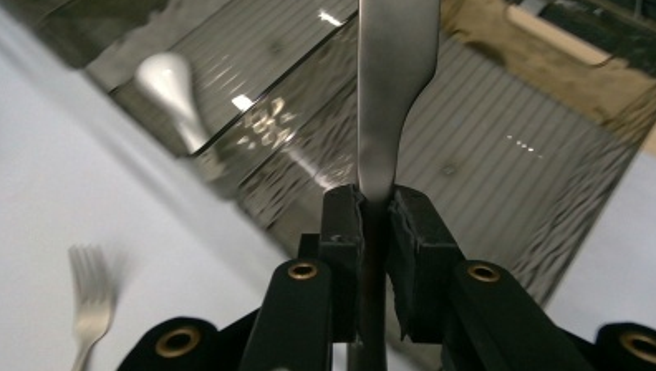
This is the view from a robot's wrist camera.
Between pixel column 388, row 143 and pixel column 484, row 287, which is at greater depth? pixel column 388, row 143
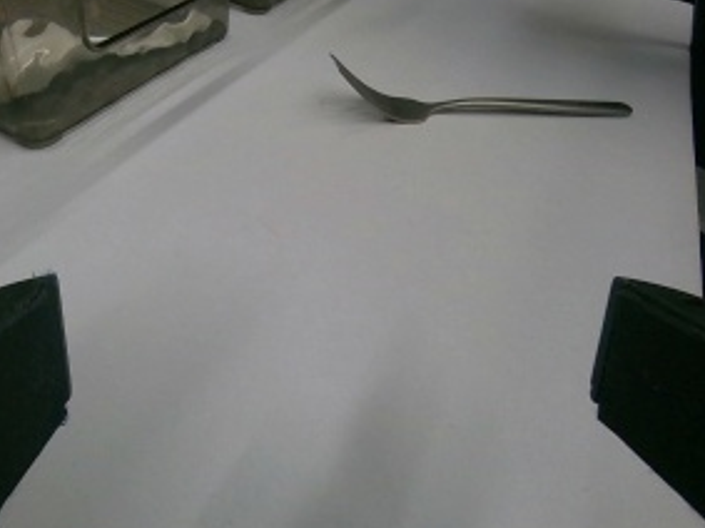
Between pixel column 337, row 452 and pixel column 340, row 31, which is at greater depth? pixel column 340, row 31
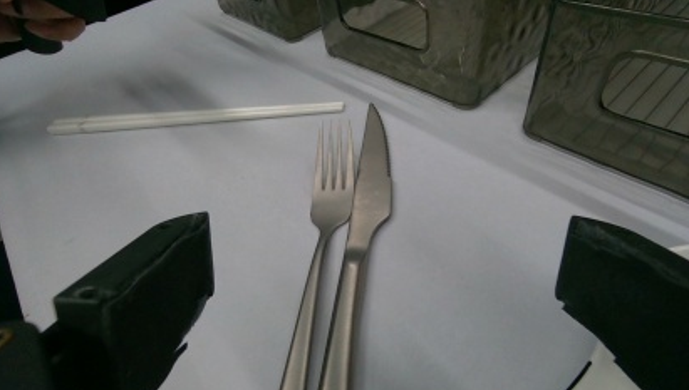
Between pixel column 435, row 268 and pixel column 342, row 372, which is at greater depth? pixel column 435, row 268
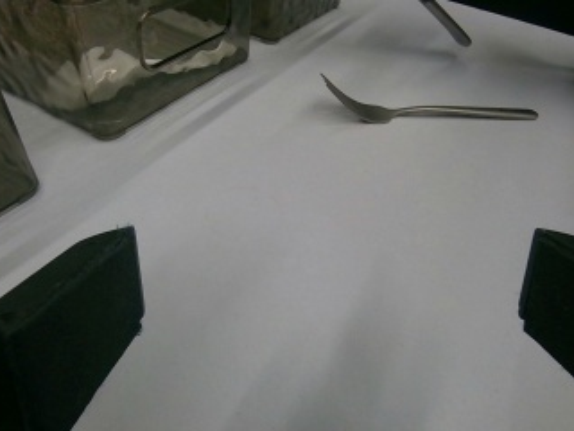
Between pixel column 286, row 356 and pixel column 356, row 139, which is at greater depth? pixel column 356, row 139
